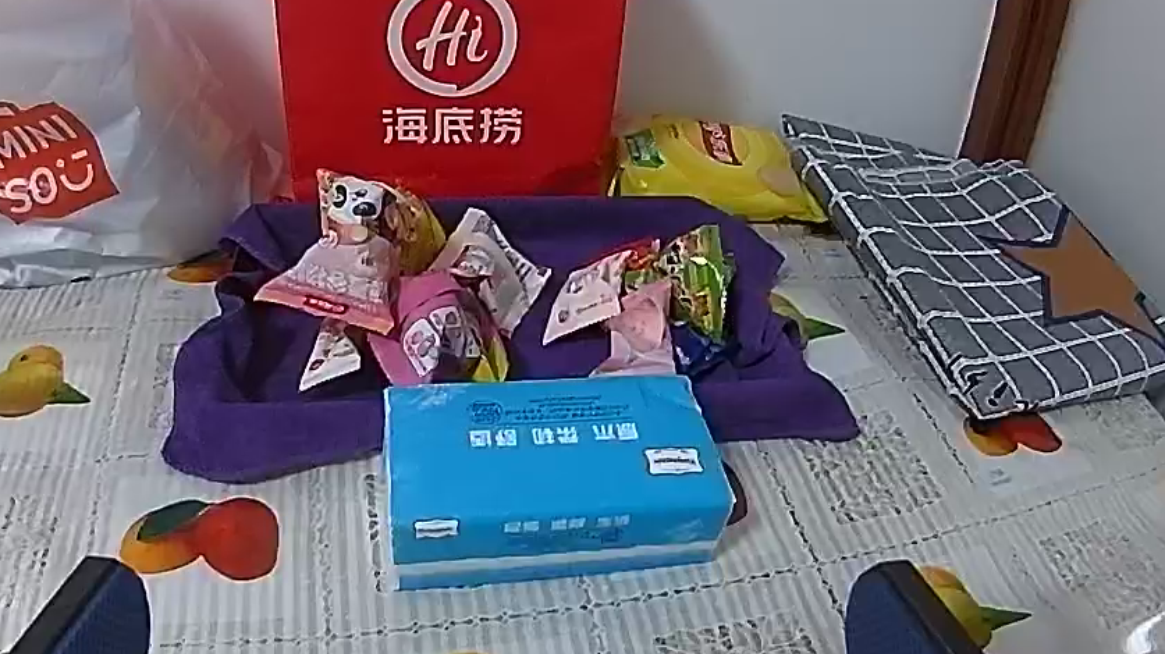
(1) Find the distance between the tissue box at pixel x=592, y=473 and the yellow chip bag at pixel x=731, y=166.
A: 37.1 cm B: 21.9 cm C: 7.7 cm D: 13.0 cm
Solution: A
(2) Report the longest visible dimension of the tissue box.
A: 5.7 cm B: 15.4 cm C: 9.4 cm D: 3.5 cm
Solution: B
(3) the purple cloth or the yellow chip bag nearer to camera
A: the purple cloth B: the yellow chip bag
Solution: A
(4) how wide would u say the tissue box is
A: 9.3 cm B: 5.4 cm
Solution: A
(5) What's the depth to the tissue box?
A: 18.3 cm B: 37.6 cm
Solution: B
